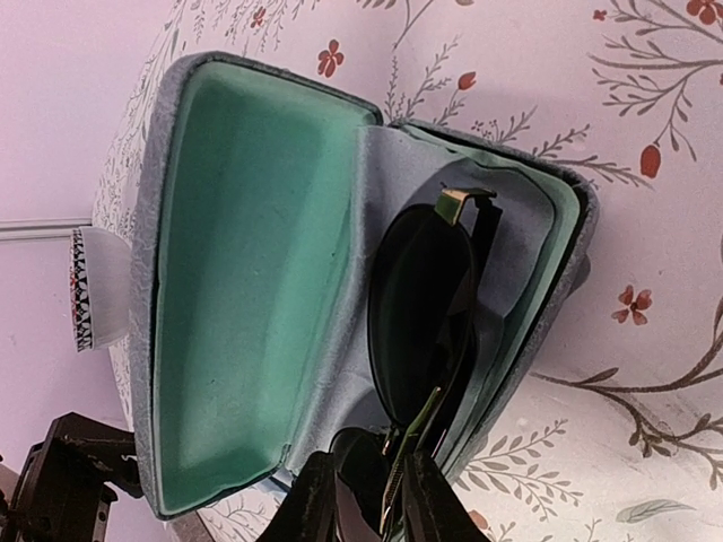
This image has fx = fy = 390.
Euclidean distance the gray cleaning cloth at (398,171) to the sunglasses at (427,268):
2.8 cm
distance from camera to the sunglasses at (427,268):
8.8 cm
